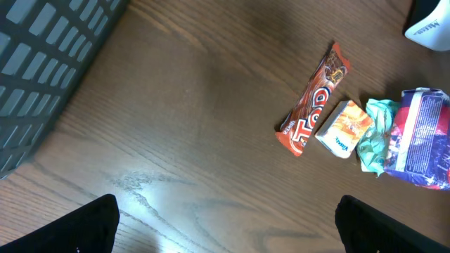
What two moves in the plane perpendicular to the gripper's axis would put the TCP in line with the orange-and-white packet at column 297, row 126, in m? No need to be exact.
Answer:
It's 0.10 meters right and 0.07 meters down in the gripper's frame.
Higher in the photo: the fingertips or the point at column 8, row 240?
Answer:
The fingertips are higher in the photo.
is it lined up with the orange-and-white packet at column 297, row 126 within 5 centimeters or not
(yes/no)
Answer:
no
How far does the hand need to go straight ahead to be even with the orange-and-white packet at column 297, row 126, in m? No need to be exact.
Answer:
I'd say 0.23 meters.
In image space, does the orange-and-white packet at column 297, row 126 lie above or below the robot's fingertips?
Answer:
In the picture, the orange-and-white packet at column 297, row 126 is above the robot's fingertips.
